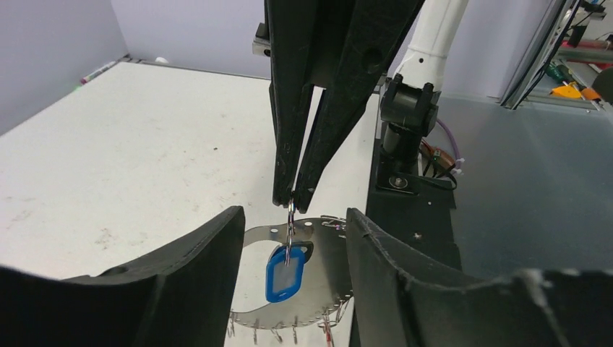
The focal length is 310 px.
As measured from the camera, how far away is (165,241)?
0.43m

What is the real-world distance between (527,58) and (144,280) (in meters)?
0.82

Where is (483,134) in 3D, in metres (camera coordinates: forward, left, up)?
(0.641, -0.368, 0.088)

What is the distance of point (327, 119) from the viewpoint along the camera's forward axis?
0.14 metres

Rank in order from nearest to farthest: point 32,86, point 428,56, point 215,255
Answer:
point 215,255
point 428,56
point 32,86

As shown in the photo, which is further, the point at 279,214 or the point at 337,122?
the point at 279,214

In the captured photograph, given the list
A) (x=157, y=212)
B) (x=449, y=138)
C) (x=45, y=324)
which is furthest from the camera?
(x=449, y=138)

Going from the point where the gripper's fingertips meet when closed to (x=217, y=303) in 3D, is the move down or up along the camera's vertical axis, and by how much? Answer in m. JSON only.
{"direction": "down", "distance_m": 0.027}

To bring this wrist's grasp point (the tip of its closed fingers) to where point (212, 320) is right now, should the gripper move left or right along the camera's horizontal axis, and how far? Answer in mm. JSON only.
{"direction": "left", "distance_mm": 26}

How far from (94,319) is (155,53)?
1016 millimetres

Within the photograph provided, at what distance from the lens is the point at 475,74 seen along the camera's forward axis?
73.3 cm

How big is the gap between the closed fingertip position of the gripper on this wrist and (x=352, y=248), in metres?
0.03

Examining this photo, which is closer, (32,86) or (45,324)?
(45,324)

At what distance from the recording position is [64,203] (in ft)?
1.57

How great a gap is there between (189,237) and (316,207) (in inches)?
15.30

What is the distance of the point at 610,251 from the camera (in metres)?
0.44

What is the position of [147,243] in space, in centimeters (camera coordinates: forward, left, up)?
(42.9, 21.8, -9.1)

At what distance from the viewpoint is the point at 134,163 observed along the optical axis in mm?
550

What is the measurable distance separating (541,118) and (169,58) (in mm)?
969

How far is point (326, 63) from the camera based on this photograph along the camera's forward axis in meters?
0.13

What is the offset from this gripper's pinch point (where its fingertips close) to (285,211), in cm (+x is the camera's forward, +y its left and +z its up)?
(32.8, 2.5, -3.5)

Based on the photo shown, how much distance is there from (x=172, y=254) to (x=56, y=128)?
718 mm

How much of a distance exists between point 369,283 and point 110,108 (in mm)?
760

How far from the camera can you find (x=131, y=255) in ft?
1.36

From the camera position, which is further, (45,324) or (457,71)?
(457,71)

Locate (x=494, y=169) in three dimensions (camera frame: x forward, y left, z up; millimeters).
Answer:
(563, -343, 14)

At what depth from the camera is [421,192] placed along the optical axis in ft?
1.67
